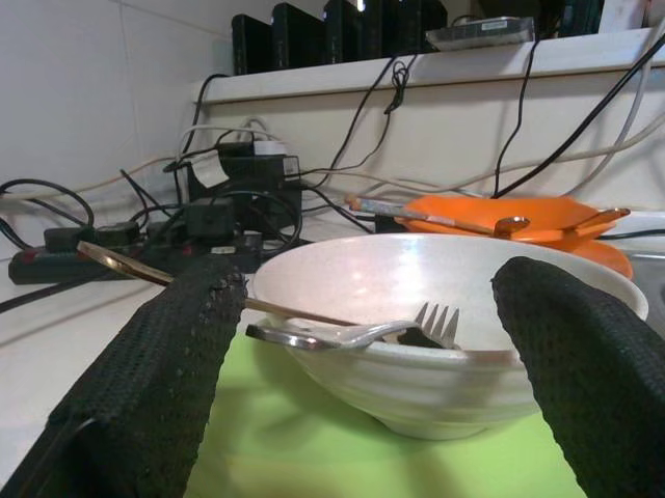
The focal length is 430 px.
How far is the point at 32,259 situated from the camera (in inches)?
16.22

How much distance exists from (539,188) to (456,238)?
1.132 ft

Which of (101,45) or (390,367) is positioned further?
(101,45)

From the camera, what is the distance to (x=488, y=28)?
0.465 metres

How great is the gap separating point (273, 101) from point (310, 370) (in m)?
0.619

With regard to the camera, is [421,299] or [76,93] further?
[76,93]

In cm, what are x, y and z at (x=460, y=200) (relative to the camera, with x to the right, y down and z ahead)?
(13.9, -5.4, 46.8)

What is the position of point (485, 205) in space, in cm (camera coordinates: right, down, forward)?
(16.5, -4.8, 46.0)

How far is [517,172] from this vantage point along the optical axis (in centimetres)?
53.6

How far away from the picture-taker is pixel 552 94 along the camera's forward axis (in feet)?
1.669

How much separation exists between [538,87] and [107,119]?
577 millimetres

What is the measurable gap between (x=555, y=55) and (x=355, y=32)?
31.1 cm

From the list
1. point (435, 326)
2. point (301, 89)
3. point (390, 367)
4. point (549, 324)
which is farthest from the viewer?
point (301, 89)

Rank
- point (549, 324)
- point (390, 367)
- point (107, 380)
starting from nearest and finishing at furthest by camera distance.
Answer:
point (107, 380) < point (549, 324) < point (390, 367)

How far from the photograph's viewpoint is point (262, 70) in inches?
29.04

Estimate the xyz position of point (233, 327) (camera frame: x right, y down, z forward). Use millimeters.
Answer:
(-23, 17, 93)

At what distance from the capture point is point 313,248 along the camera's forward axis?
0.824 ft

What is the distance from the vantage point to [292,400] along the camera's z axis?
200 mm

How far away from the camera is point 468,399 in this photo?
13.0 cm

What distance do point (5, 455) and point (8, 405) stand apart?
1.85 inches

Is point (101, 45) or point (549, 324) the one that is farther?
point (101, 45)

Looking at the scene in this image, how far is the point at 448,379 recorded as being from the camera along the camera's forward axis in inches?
4.93

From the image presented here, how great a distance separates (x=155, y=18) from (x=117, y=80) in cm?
13.1
